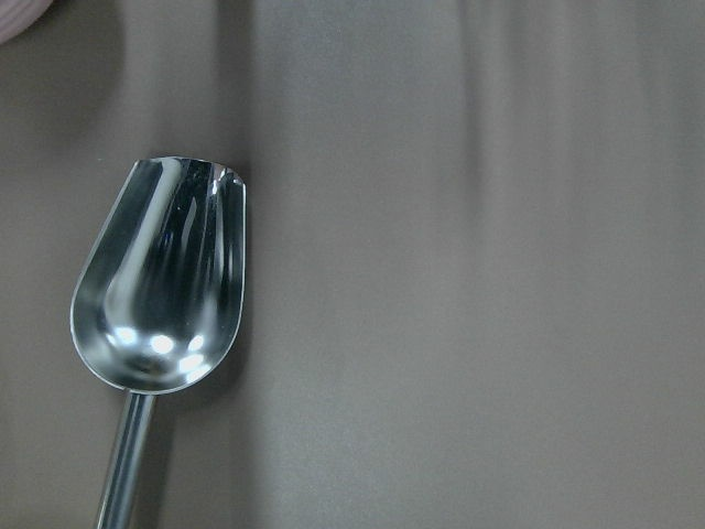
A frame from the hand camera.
the surface at (148, 293) camera depth: 28.7cm
the surface at (369, 73) observed depth: 33.2cm
point-to-point distance the surface at (148, 293)–the surface at (369, 73): 19.4cm
distance from camera to the surface at (4, 162): 32.6cm
Euclidean the surface at (4, 162)–the surface at (255, 281): 17.7cm
estimated 3D distance, the surface at (174, 18) to the surface at (263, 148): 10.0cm
